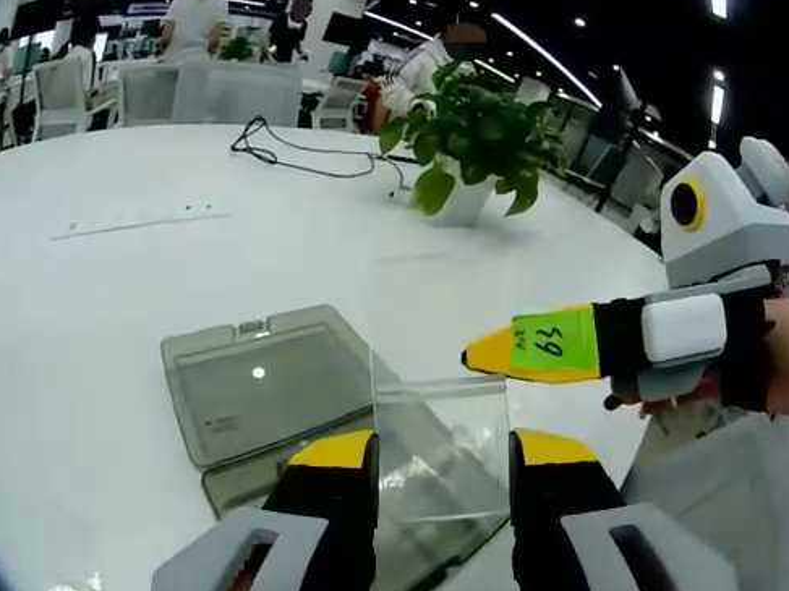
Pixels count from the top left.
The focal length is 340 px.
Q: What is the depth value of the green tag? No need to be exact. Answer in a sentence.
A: Along the camera's viewing axis, the green tag is 110 mm out.
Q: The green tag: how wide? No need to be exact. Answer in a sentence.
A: The real-world width of the green tag is close to 19 mm.
